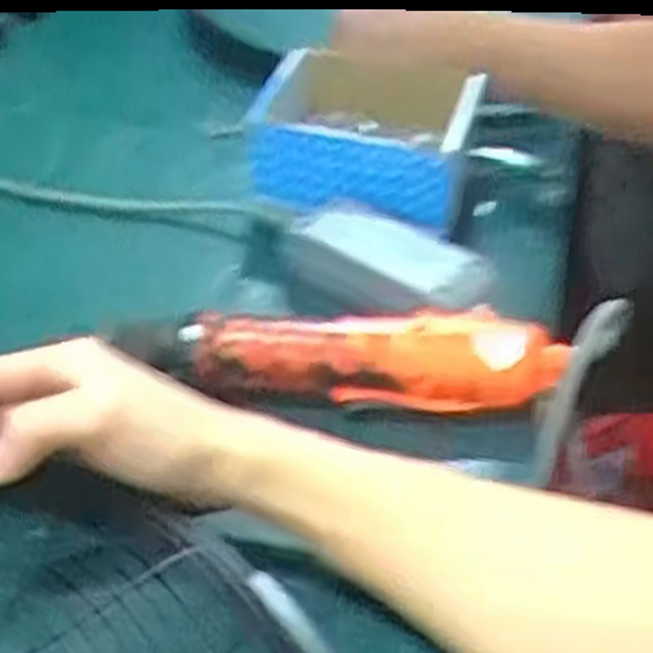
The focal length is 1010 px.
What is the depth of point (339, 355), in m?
0.517
